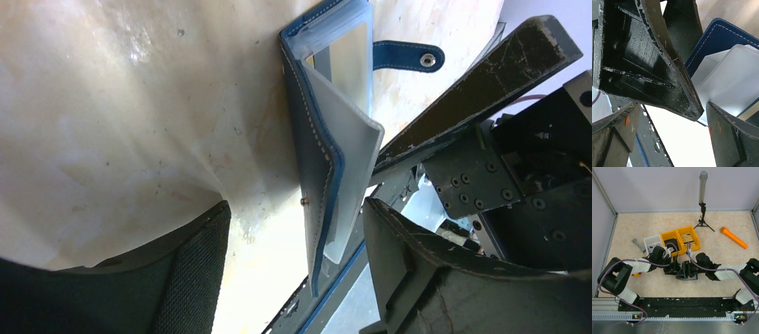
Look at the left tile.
direct distance the spot at pixel (99, 281)–the spot at pixel (201, 194) (centimeters): 9.0
which nearer the spot at pixel (201, 194) vs the spot at pixel (456, 175): spot at pixel (201, 194)
the spot at pixel (99, 281) depth estimate (centimeters): 4.9
the spot at pixel (38, 238) observed depth (centimeters): 9.2
Distance (the spot at pixel (456, 175), the spot at pixel (38, 238)) (centimeters): 18.6
larger camera distance the spot at pixel (322, 308) or the spot at pixel (554, 198): spot at pixel (322, 308)
camera depth of the spot at pixel (68, 194) (centimeters): 9.4
